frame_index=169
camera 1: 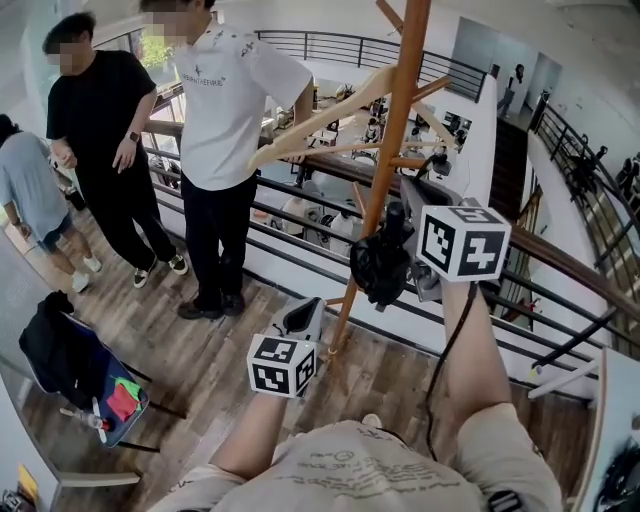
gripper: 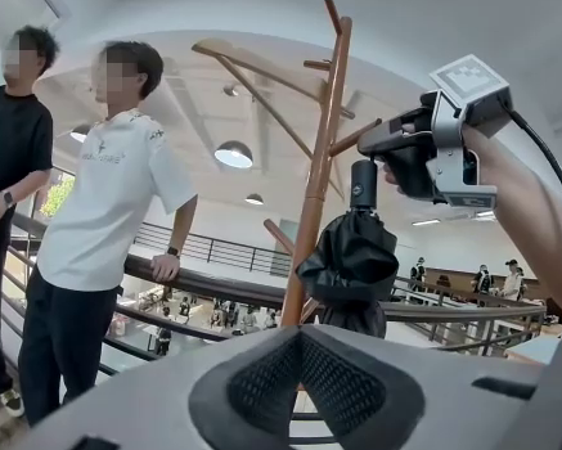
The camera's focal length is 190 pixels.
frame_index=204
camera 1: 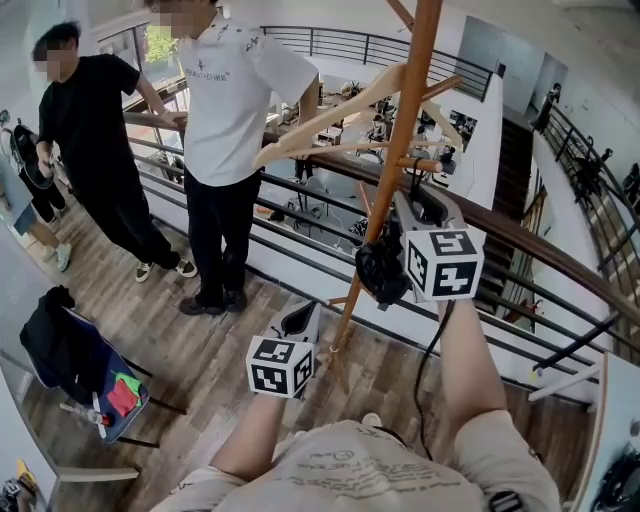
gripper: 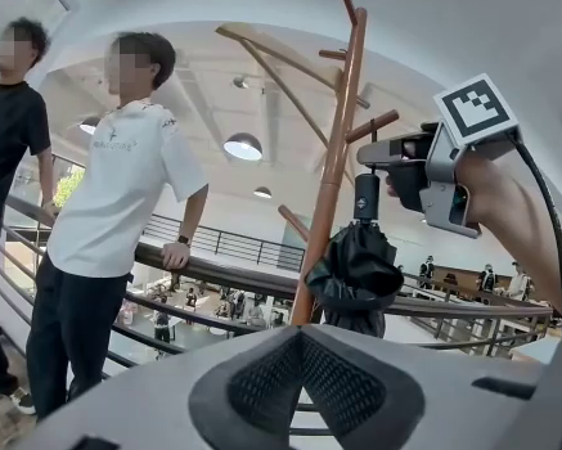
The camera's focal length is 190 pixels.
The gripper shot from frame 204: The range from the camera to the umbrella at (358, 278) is 236 millimetres.
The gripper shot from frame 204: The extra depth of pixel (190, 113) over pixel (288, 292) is 2971 millimetres.
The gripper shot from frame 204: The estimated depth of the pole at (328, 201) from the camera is 291 millimetres.
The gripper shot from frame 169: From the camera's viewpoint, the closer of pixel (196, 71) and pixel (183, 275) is pixel (183, 275).
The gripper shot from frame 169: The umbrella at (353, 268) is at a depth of 193 millimetres.
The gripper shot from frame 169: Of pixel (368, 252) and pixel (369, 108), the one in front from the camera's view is pixel (368, 252).
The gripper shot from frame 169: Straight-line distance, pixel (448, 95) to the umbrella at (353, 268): 206 millimetres.
